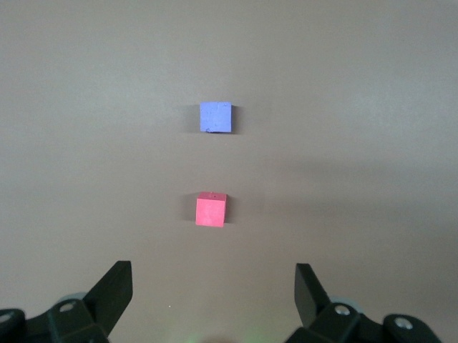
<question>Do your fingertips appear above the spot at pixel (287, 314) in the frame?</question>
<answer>Yes</answer>
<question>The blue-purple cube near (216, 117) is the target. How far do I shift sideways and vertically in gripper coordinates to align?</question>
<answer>Left 2.0 cm and up 14.1 cm</answer>
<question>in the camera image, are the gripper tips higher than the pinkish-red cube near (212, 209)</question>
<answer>No</answer>
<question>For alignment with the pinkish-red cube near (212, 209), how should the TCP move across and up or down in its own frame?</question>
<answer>Left 3.1 cm and down 4.9 cm</answer>
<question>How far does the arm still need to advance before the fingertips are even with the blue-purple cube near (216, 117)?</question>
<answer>Roughly 40.5 cm</answer>
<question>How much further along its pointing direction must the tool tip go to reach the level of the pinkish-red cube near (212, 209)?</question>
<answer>Roughly 41.9 cm</answer>
